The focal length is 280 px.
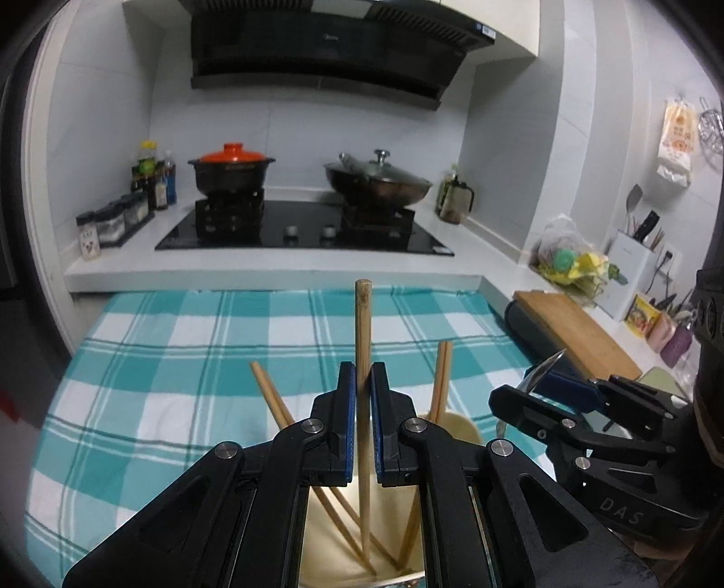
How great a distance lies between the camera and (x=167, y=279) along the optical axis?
45.9 cm

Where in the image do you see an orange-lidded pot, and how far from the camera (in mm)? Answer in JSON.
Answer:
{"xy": [232, 170], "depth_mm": 590}

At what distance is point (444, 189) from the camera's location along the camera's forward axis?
1.051 m

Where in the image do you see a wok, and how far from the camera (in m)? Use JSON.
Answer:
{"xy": [377, 181], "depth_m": 0.640}

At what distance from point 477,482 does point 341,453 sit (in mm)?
41

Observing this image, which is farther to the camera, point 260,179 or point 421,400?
point 260,179

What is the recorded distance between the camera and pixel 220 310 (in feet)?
1.504

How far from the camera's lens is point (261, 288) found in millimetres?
526

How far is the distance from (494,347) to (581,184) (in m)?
0.685

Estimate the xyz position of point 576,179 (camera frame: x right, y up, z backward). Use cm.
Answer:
(71.0, 39.2, -64.6)

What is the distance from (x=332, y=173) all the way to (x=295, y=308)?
0.415m

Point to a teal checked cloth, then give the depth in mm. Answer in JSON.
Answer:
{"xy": [181, 353], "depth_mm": 360}

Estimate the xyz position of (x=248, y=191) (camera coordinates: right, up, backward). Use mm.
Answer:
(-299, 291, -668)

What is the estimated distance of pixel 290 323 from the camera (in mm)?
465

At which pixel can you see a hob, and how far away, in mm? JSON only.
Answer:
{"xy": [298, 231], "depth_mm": 677}

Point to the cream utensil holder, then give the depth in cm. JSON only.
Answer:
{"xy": [462, 427], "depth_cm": 20.6}

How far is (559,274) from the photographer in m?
0.655

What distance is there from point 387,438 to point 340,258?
538 millimetres

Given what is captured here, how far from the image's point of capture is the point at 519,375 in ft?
1.425

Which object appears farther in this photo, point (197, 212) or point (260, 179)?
point (260, 179)

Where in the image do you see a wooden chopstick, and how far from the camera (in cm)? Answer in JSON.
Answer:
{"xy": [362, 326], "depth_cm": 11.2}

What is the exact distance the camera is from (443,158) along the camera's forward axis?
3.353 ft

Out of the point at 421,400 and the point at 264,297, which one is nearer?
the point at 421,400
